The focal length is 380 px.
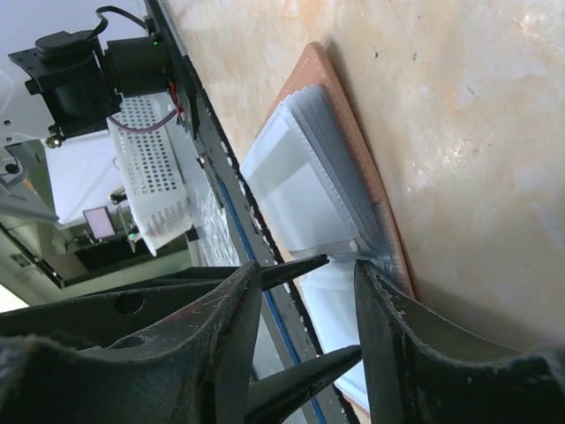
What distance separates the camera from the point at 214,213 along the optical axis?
50.0 centimetres

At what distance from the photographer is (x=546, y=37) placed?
6.1cm

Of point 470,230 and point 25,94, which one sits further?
point 25,94

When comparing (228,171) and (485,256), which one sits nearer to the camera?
(485,256)

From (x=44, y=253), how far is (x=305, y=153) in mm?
6026

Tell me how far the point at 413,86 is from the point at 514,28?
31 mm

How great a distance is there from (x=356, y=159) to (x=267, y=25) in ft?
0.292

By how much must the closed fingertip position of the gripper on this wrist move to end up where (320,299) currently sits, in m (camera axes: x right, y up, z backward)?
(0.011, -0.026, -0.060)

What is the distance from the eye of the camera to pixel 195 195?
0.667 m

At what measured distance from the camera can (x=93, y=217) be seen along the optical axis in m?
3.893

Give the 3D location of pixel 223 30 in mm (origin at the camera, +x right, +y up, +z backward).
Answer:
(-36, 114, -243)

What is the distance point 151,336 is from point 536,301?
0.269 ft

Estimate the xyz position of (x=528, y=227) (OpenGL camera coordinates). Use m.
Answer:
(0.051, -0.003, -0.075)

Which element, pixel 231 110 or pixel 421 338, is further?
pixel 231 110

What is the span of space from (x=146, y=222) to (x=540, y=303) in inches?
30.27

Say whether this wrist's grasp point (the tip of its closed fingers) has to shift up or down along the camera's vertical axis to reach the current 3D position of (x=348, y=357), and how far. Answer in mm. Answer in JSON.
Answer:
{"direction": "down", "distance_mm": 39}

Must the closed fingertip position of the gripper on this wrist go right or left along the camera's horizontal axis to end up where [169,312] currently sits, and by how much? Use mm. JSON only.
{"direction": "left", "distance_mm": 37}

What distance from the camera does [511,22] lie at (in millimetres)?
66

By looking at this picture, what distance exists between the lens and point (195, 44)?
0.336 metres

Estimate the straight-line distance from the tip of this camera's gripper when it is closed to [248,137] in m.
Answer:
0.142

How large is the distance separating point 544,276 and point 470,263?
2.1 centimetres

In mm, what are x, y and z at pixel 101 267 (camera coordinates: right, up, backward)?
(-2564, -787, -5666)

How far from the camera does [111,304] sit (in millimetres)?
133

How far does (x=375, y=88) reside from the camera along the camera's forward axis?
0.111 m

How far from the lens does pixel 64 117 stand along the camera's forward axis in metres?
0.416

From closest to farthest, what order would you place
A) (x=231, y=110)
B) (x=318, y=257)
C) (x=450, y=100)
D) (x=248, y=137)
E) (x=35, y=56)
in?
(x=450, y=100)
(x=318, y=257)
(x=248, y=137)
(x=231, y=110)
(x=35, y=56)

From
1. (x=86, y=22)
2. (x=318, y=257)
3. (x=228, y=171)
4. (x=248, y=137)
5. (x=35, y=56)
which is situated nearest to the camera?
(x=318, y=257)
